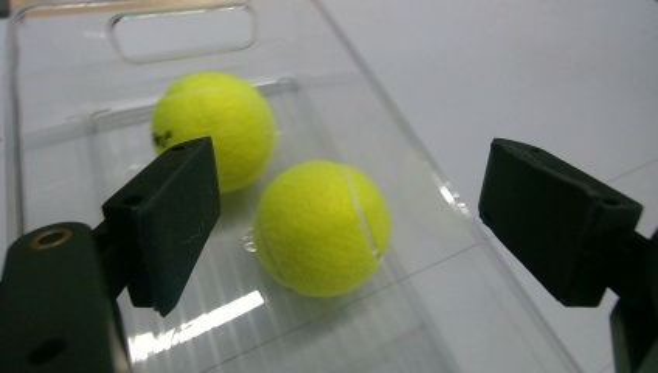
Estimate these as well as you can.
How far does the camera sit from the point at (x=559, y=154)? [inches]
About 11.2 inches

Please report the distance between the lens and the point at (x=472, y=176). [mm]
About 252 millimeters

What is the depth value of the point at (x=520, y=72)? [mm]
About 340 millimeters

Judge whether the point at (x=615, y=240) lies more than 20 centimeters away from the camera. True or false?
False

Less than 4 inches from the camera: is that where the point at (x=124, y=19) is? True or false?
False

